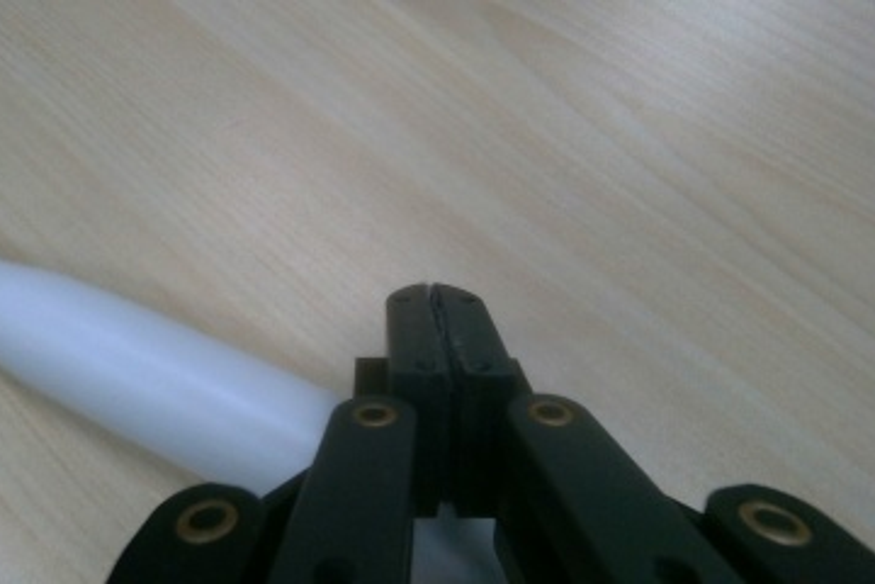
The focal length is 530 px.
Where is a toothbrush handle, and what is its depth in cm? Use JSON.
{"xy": [110, 366], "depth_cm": 11.2}
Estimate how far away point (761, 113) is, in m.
0.15
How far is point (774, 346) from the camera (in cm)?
12.5
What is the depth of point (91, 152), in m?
0.15
